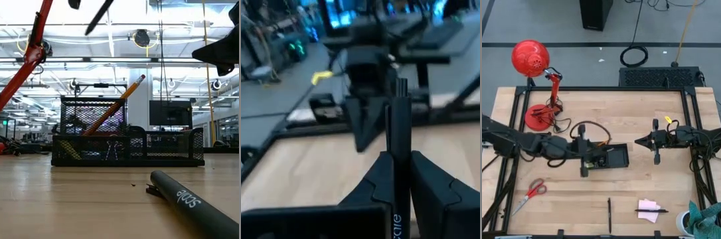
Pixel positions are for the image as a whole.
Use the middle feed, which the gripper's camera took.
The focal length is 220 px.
> closer one? the point at x=473, y=179 / the dark pen located at x=398, y=135
The dark pen located at x=398, y=135
> The point at x=461, y=119 — depth?
About 550 millimetres
> the depth at the point at x=339, y=24?
About 1153 millimetres
> How far is the point at x=247, y=142 from where the picture was taken?
About 2491 millimetres
> Which is nearer in depth, the point at x=287, y=12 or the point at x=259, y=152?
The point at x=259, y=152
> How far from the camera would you say the point at x=303, y=56 is?
About 4991 millimetres
> How far do you reckon the dark pen located at x=398, y=135 is from the point at x=473, y=179?
About 380 millimetres
